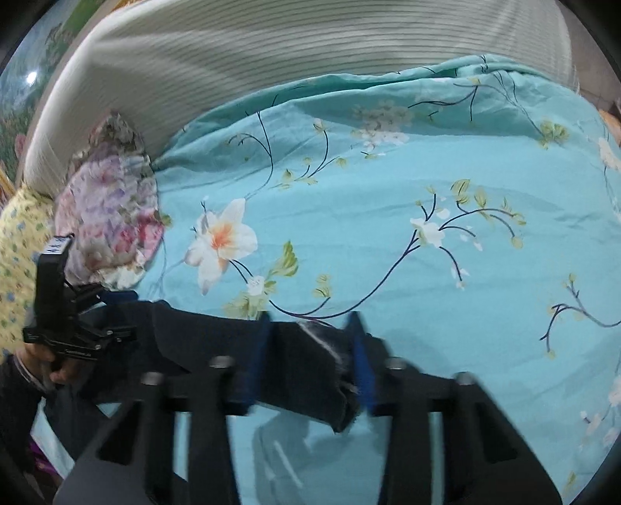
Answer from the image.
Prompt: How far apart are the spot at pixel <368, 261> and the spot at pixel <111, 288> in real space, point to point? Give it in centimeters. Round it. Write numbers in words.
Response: forty centimetres

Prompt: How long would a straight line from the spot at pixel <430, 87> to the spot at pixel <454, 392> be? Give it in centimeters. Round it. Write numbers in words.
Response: twenty-nine centimetres

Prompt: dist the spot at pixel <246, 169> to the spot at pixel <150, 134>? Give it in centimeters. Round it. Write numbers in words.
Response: twenty-one centimetres

